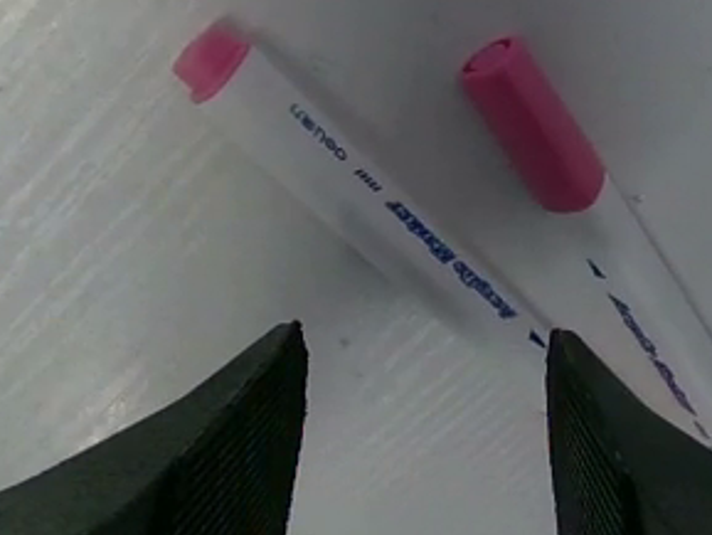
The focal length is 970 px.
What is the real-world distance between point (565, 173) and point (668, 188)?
0.075 ft

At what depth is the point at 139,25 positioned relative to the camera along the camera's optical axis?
0.493 feet

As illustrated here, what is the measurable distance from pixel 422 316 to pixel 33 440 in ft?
0.240

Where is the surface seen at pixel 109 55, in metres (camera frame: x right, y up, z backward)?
(-0.038, 0.033, -0.152)

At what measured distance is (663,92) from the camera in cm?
16.0

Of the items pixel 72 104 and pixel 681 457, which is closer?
pixel 681 457

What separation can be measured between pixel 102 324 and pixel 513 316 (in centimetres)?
7.2

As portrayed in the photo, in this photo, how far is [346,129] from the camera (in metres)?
0.160

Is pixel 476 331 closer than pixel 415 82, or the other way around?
pixel 415 82

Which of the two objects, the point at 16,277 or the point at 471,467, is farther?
the point at 471,467

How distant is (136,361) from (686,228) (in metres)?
0.101

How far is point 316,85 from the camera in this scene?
156mm

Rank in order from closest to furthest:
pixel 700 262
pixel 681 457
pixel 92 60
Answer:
pixel 681 457 → pixel 92 60 → pixel 700 262

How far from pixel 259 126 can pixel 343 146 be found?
0.014m

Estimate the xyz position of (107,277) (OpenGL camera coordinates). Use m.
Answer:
(-0.041, -0.001, -0.168)

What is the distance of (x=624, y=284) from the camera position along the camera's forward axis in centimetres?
17.2

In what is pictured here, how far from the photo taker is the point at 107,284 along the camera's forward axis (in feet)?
0.553

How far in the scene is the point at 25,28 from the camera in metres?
0.150

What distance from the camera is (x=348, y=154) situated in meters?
0.160

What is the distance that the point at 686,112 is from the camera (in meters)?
0.162

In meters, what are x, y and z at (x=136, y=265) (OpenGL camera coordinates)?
(-0.036, 0.001, -0.167)

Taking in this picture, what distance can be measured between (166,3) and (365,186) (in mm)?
43

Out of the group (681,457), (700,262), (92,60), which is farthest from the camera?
(700,262)
